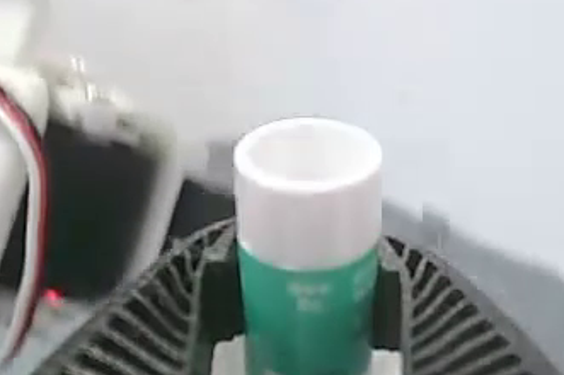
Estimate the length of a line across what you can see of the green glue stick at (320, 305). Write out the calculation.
Actual size ~ 1.9 cm
Edges: (242, 305), (374, 305)
Size in pixels = 374 - 242 = 132 px
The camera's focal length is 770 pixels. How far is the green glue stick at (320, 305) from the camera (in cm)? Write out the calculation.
Depth = focal length * actual size / size in pixels = 770 * 1.9 / 132 = 11.1 cm
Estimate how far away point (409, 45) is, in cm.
64.8
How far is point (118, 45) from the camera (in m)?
1.010
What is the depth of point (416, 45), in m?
0.641
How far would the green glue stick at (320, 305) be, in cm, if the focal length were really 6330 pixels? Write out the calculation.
Depth = focal length * actual size / size in pixels = 6330 * 1.9 / 132 = 91.1 cm
